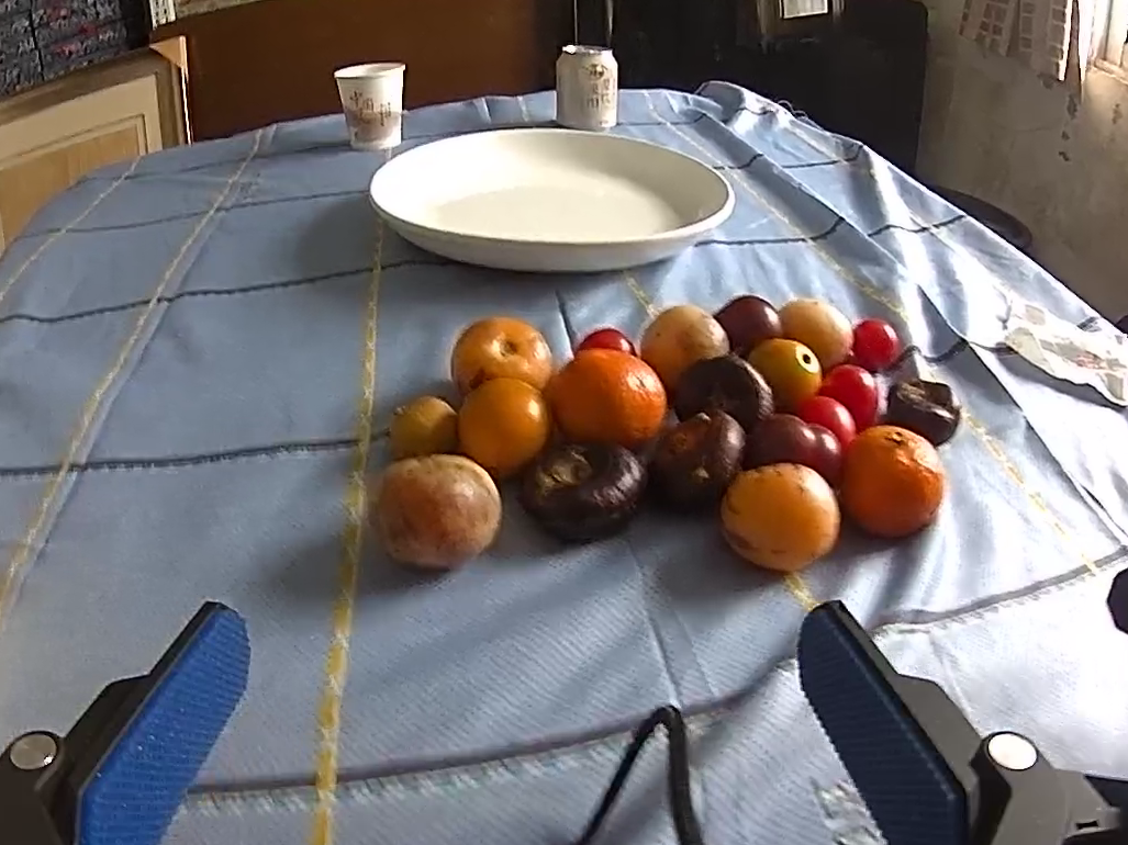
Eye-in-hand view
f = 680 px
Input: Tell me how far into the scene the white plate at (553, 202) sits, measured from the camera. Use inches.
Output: Around 19.8 inches.
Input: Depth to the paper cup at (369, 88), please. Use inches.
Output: Depth: 23.8 inches.
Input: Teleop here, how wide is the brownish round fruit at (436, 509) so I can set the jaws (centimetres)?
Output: Close to 4.3 centimetres.
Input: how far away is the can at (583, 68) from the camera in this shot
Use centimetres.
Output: Looks like 63.4 centimetres.
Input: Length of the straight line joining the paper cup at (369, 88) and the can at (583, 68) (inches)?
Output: ~8.7 inches
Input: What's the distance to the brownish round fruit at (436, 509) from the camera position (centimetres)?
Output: Approximately 21.7 centimetres.
